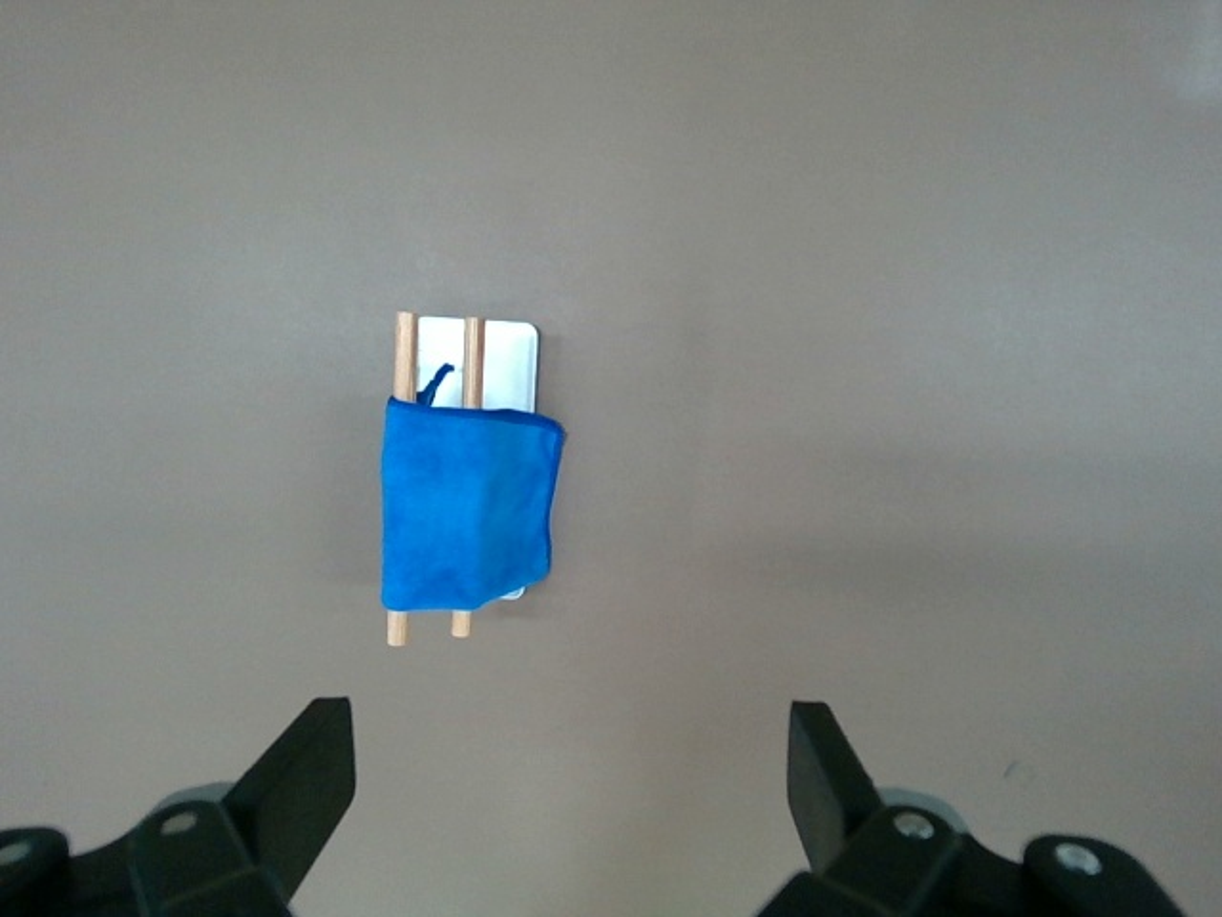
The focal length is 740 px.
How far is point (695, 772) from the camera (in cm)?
67.7
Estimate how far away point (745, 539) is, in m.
0.65
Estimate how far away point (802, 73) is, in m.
0.60
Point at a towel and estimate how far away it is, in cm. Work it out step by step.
Position in the image: (468, 476)
Edges: (456, 609), (476, 409)
Apparent size = √((476 - 456)² + (609 - 409)²) = 201 px
Actual size ≈ 15.0 cm
Depth = focal length × actual size / apparent size = 740 × 15.0 / 201 = 55.2 cm
